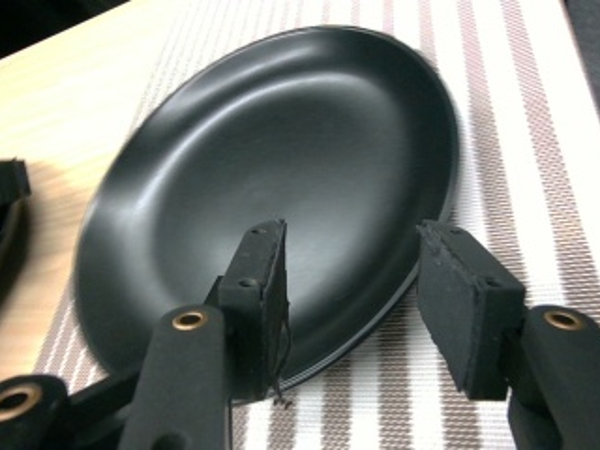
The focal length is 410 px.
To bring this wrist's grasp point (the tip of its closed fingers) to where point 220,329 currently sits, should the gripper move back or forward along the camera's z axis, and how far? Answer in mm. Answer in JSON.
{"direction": "back", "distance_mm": 45}

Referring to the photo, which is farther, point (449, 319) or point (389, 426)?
point (389, 426)

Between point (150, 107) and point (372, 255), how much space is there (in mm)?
242

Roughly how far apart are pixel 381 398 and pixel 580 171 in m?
0.12

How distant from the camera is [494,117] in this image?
0.616 feet

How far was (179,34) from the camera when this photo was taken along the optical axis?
37.7cm

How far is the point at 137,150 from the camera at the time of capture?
0.868 ft

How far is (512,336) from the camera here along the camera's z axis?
67 mm

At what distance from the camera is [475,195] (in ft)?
0.57

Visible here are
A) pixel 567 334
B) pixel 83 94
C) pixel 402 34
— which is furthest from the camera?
pixel 83 94

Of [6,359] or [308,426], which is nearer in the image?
[308,426]

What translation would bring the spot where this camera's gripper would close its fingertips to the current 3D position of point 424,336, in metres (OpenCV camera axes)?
(0.034, 0.036, 0.042)

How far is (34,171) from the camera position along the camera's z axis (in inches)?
14.52

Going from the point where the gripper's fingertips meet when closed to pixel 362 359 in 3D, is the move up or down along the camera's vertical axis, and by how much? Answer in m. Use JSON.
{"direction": "down", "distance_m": 0.047}

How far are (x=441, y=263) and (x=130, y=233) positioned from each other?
0.21 metres

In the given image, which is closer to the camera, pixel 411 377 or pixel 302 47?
pixel 411 377

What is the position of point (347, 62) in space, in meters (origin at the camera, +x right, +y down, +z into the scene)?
(0.028, -0.093, 0.232)

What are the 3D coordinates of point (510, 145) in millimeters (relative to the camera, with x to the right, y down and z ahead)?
(94, -35, 177)

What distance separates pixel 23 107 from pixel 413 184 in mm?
460

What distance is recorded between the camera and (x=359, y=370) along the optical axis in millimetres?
159

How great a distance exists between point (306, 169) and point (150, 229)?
0.10 metres

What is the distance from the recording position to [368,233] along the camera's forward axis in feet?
0.61

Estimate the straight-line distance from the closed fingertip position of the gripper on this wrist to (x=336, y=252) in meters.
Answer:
0.08

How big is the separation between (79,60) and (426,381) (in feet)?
1.58

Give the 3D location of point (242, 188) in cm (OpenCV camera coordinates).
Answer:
(-3.2, -2.1, 23.6)

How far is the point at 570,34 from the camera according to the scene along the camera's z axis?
0.19 metres

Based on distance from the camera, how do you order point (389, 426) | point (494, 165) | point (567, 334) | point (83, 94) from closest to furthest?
point (567, 334) → point (389, 426) → point (494, 165) → point (83, 94)
